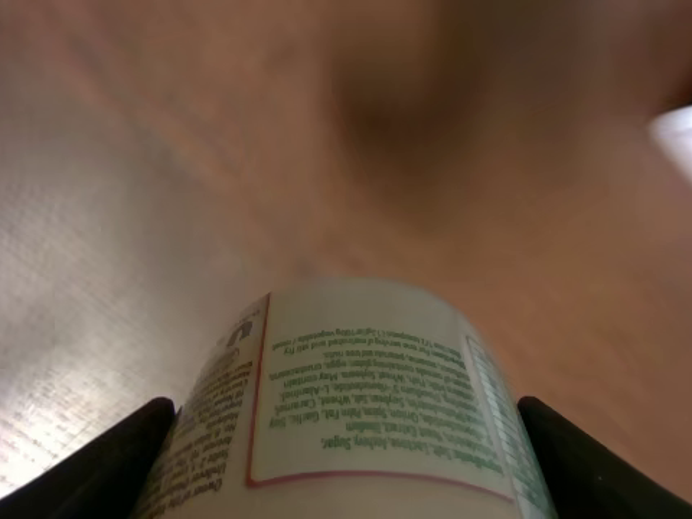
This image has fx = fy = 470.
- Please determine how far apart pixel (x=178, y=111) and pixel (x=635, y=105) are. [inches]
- 9.0 inches
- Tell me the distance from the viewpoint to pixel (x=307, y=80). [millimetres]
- 207 millimetres
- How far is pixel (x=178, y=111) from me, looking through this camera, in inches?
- 7.8 inches
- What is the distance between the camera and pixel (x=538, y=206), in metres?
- 0.247 metres
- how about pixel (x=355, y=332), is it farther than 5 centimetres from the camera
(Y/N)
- Y
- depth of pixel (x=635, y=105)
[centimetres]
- 24.7 centimetres
